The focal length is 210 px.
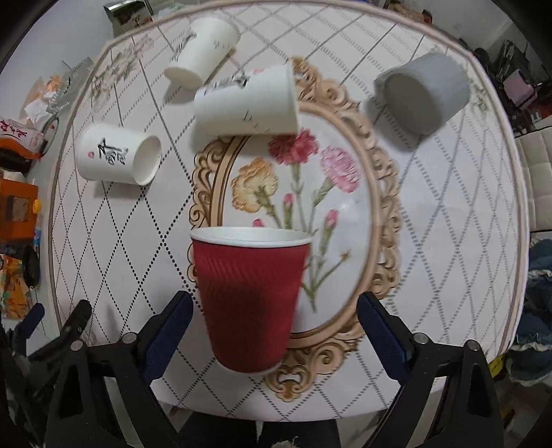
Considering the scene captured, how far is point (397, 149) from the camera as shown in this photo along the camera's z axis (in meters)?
0.19

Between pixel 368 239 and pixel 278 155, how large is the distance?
4.69 inches

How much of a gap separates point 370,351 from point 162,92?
404 mm

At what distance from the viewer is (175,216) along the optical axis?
0.20 meters

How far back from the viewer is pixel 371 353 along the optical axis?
0.615 feet

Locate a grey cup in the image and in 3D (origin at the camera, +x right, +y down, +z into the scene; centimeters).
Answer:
[424, 93], at (14.0, -13.1, 12.7)

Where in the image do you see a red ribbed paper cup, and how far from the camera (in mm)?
(250, 296), 117 mm

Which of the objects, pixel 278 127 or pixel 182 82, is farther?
pixel 182 82

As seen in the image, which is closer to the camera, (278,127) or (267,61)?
(278,127)

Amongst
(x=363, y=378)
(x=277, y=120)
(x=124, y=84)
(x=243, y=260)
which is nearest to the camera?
(x=243, y=260)

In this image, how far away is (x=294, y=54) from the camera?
0.20 m

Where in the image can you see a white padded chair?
[538, 183]

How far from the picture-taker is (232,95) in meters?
0.14

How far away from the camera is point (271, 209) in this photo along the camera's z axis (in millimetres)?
196

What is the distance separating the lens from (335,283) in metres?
0.19

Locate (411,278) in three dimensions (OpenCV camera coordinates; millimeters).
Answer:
(145, 47, 188)

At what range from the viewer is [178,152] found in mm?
202

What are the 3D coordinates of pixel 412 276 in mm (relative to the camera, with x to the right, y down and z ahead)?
(145, 45, 188)

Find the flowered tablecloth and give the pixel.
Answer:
(449, 221)

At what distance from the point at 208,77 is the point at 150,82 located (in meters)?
0.10

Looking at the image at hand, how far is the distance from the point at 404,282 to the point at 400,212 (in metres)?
0.07
